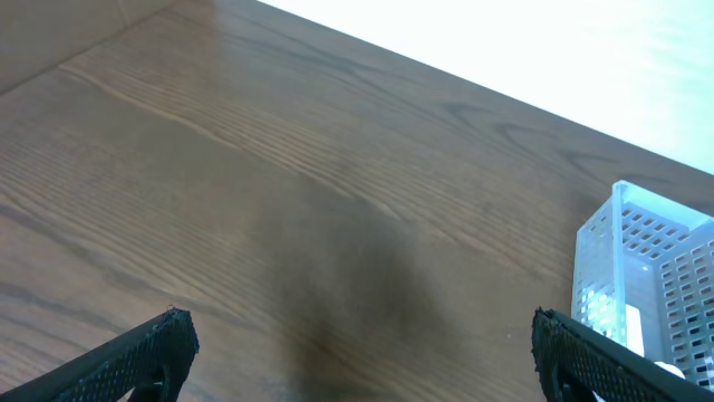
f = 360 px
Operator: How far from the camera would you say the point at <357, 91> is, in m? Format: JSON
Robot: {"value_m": 0.569}
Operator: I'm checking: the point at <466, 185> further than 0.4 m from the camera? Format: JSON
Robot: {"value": true}
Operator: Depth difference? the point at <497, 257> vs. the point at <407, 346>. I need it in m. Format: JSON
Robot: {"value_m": 0.079}
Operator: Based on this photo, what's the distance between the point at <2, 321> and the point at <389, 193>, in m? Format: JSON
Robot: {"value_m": 0.387}
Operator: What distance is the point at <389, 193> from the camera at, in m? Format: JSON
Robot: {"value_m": 0.455}
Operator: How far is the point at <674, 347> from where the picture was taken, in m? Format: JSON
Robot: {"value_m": 0.379}
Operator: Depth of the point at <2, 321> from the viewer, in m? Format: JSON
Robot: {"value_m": 0.302}
